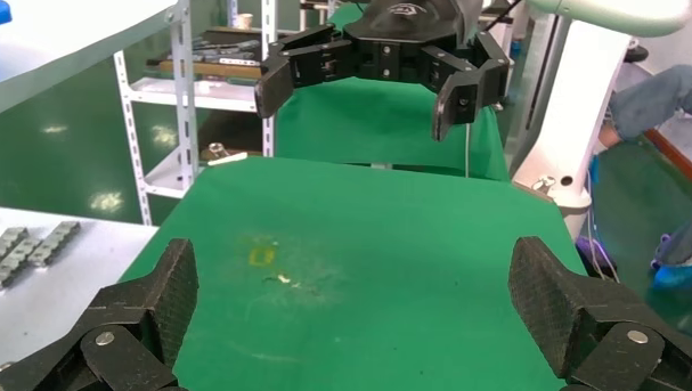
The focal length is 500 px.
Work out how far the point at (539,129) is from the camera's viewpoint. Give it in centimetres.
I'd say 192.8 cm.

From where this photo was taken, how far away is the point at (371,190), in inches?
It's 32.3 in away.

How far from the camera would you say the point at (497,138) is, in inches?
52.5 in or so.

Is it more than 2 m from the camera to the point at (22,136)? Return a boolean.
true

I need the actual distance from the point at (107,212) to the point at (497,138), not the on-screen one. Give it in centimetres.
It's about 170.0 cm.

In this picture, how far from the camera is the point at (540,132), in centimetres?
Roughly 192.9 cm from the viewpoint.

